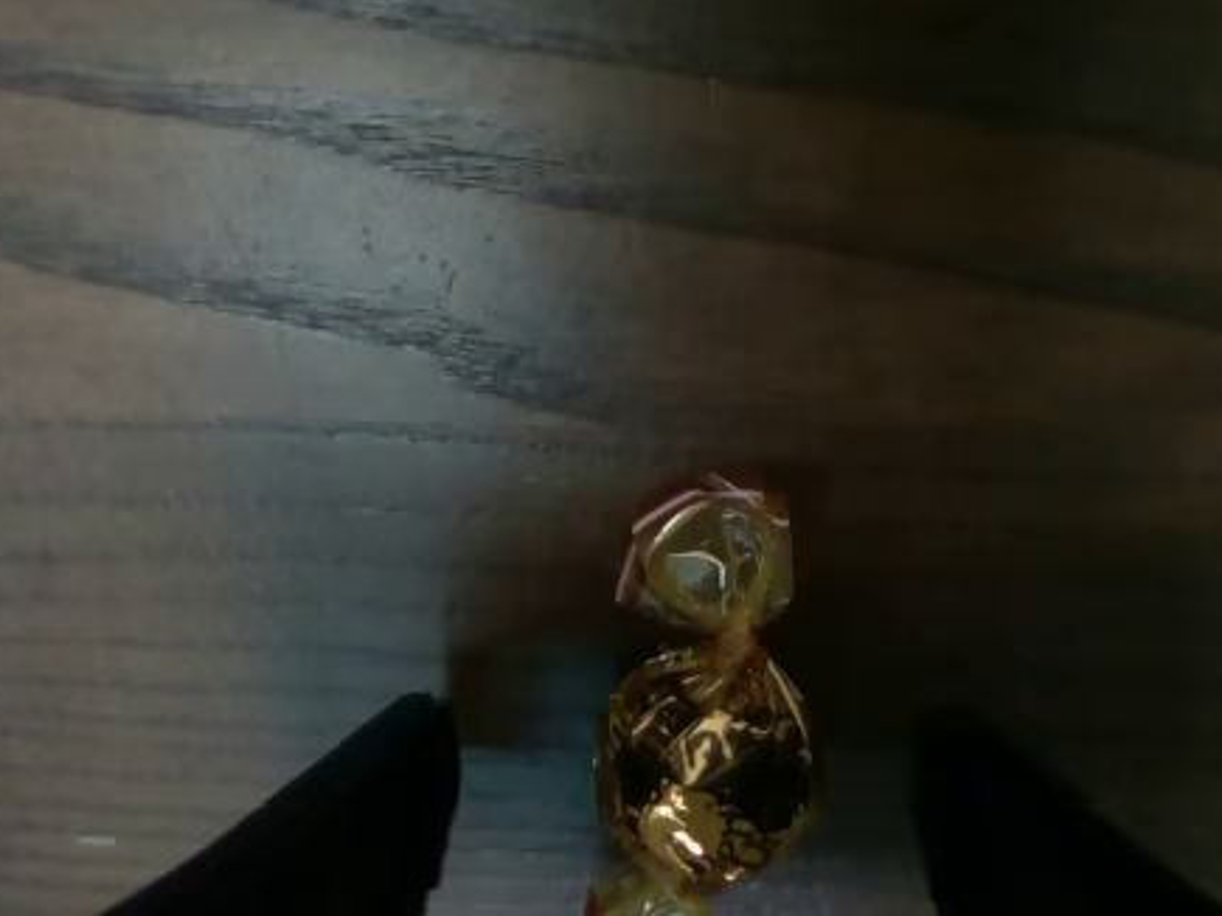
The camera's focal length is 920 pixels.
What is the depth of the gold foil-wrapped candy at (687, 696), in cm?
9.0
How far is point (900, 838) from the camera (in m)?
0.11
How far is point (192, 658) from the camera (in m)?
0.10
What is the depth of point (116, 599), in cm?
10.1
